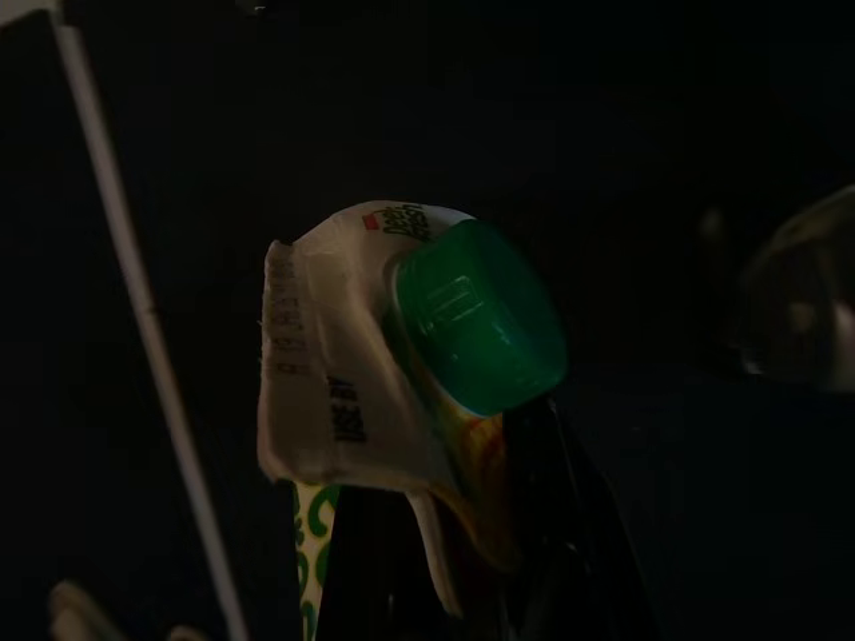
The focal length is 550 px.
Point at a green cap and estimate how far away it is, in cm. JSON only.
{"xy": [478, 319], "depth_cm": 6.6}
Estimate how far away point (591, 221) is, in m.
0.366
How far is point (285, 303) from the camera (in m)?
0.075
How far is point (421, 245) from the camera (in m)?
0.081
